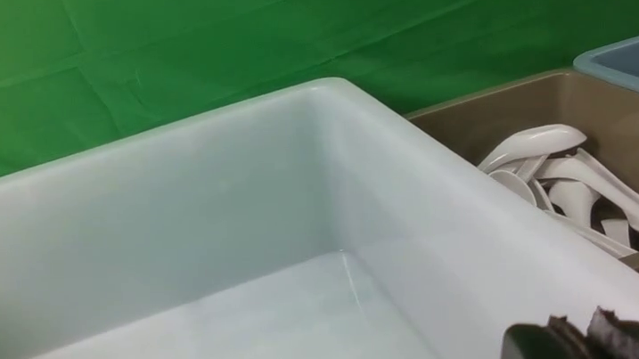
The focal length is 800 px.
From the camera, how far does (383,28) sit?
66.1cm

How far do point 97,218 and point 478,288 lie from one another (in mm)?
306

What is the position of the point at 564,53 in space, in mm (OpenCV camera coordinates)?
(213, -110, 719)

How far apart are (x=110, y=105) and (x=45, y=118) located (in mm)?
49

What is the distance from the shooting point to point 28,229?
593mm

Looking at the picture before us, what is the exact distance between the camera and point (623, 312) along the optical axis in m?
0.316

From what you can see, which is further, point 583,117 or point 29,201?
point 583,117

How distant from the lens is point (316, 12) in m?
0.640

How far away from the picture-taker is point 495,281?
414 millimetres

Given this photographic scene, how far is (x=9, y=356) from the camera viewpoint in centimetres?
62.3

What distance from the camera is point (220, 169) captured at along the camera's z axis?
0.621 meters

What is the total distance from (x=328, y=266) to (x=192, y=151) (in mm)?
148

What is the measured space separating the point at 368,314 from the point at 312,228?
0.338 feet

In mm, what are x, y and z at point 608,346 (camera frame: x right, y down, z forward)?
(37, 22, 108)

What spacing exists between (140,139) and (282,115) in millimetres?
110

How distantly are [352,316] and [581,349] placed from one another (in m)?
0.487

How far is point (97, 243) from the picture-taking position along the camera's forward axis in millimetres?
612

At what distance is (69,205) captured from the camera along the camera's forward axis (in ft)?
1.953

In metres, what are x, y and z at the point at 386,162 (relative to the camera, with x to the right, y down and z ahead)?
(0.043, -0.011, 0.526)
